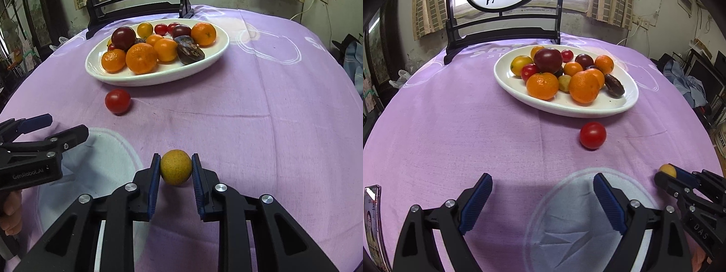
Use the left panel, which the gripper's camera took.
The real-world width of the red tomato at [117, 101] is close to 31 millimeters.
